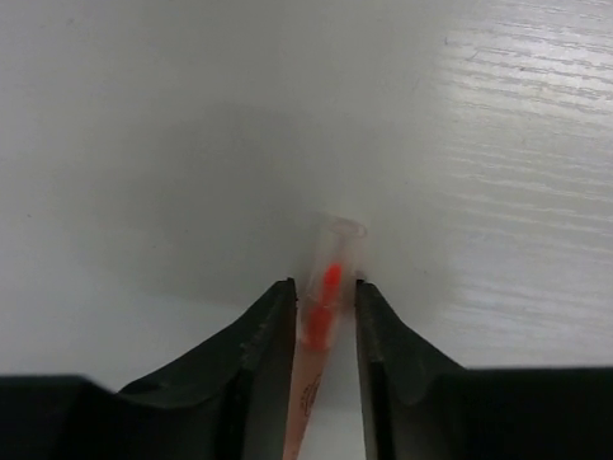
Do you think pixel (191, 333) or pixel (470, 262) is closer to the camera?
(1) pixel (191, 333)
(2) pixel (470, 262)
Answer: 2
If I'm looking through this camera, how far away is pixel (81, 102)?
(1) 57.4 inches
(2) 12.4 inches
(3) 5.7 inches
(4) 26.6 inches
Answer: 3
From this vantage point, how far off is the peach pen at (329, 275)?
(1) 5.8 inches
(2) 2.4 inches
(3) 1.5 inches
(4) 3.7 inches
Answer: 1
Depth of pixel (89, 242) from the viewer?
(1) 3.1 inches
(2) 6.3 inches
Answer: 2
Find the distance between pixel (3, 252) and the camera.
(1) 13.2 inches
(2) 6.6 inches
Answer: 2
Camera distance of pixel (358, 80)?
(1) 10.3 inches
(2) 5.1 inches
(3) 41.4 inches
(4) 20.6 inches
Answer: 2
